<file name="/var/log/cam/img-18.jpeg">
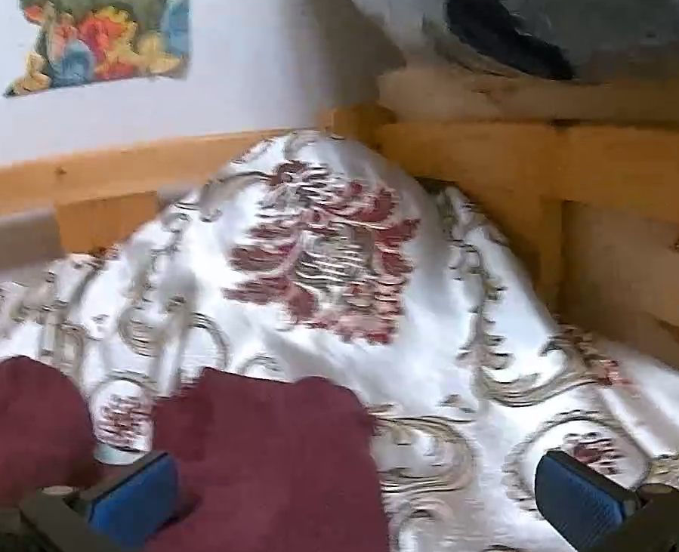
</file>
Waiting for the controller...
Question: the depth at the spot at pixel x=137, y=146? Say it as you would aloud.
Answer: Sixty centimetres

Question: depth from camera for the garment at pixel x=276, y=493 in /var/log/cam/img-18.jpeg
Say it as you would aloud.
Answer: Twenty-four centimetres

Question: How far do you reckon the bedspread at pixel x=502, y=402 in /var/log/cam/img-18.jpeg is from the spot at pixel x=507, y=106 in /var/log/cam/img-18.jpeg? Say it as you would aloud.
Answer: Twenty-six centimetres

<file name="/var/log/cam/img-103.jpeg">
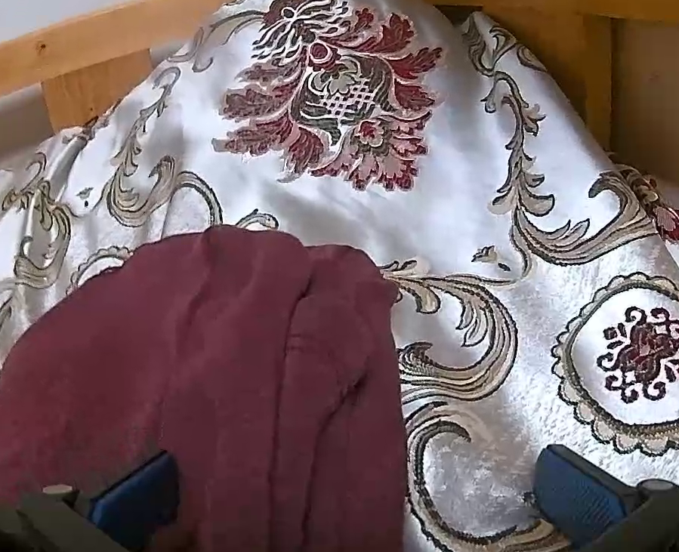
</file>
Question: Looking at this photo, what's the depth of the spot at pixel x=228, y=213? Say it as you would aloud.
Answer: Thirty-two centimetres

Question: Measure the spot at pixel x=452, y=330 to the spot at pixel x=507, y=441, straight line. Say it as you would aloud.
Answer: Eight centimetres

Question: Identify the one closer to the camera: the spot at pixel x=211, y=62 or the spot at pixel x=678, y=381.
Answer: The spot at pixel x=678, y=381

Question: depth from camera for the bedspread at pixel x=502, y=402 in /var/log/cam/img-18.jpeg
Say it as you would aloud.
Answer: Thirty centimetres

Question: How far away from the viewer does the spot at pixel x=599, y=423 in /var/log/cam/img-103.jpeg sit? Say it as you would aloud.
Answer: Fifteen centimetres

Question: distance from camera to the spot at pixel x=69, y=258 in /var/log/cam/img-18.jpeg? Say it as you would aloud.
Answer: Fifty-seven centimetres

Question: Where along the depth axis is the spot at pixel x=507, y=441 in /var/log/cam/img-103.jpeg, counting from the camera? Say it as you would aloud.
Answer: Fifteen centimetres

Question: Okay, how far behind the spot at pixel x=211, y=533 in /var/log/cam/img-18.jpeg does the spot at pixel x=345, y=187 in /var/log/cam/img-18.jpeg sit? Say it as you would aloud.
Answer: Twenty-five centimetres

